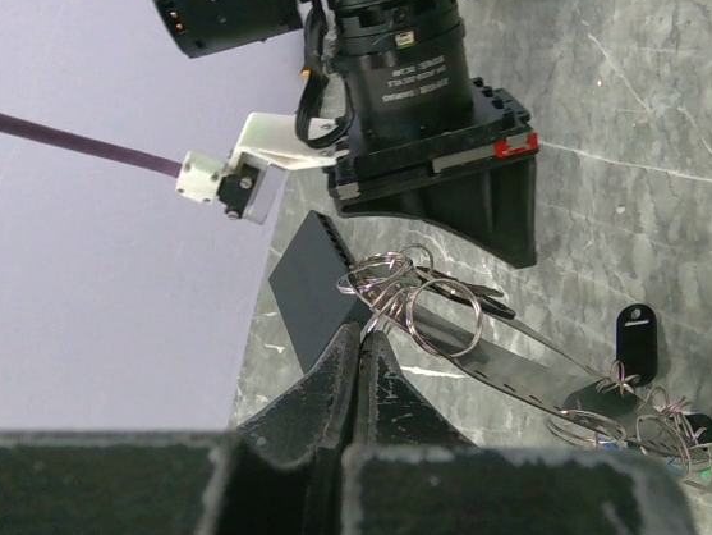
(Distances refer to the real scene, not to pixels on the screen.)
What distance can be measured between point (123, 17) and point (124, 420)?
45.4 centimetres

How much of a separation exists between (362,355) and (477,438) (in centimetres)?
28.1

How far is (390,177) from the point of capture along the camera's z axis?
26.0 cm

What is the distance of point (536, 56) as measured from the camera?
42.8 centimetres

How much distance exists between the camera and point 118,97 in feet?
2.08

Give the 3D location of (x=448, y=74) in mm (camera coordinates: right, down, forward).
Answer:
(41, -84, 241)

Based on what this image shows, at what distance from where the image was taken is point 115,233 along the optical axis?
62.9 cm

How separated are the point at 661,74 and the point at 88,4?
585 millimetres

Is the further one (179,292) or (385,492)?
(179,292)

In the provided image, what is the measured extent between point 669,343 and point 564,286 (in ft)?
0.26

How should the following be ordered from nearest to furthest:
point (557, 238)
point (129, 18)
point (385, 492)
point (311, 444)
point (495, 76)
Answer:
1. point (385, 492)
2. point (311, 444)
3. point (557, 238)
4. point (495, 76)
5. point (129, 18)

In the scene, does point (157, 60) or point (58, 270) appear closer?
point (58, 270)

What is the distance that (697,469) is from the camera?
24.7 centimetres

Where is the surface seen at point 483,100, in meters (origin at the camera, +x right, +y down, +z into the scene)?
(0.062, -0.080, 0.264)

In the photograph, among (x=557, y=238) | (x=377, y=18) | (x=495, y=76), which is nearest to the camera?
(x=377, y=18)

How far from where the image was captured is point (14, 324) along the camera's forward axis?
57.2 centimetres

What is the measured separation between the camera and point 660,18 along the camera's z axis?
1.133ft

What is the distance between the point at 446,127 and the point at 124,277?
48.9 centimetres

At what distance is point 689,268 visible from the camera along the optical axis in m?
0.29

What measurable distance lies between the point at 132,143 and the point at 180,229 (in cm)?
10.9

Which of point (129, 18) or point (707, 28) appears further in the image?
point (129, 18)

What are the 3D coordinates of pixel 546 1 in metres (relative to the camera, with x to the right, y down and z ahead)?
(0.153, -0.213, 0.434)

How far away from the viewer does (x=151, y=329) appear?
2.121 ft
